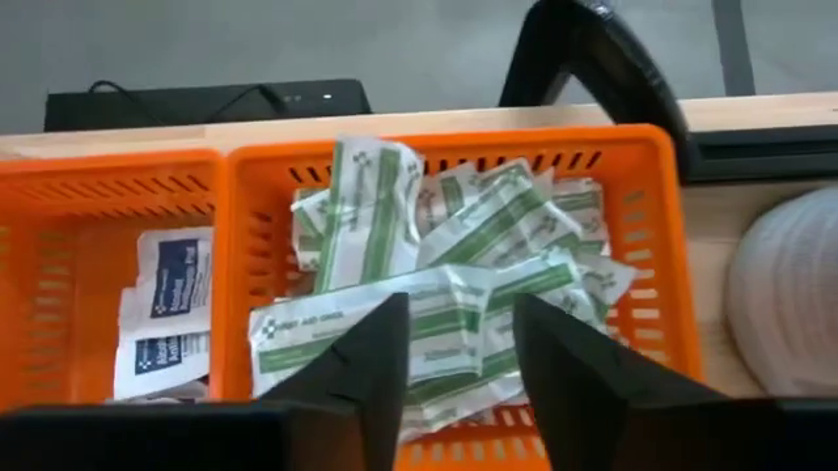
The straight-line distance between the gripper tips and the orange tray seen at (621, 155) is 81mm.
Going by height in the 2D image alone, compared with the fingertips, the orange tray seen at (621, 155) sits higher.
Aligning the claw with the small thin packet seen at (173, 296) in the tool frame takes 120mm to the left and 34mm down.
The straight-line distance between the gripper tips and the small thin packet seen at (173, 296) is 142mm.
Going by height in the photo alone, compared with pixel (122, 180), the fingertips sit lower.
